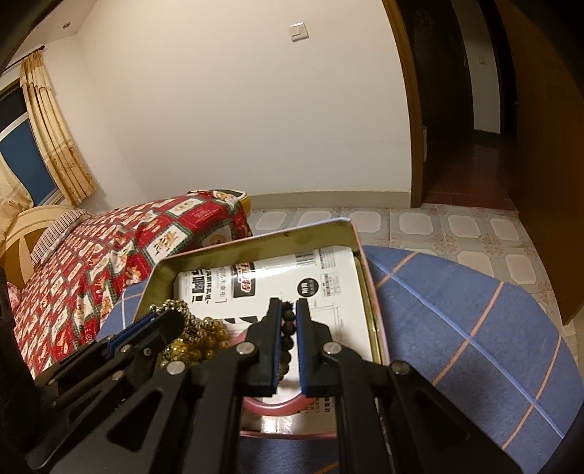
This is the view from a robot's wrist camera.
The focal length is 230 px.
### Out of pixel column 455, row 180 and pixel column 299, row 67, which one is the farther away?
pixel column 455, row 180

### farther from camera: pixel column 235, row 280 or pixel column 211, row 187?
pixel column 211, row 187

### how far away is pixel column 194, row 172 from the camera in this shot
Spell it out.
one hundred fifty-two centimetres

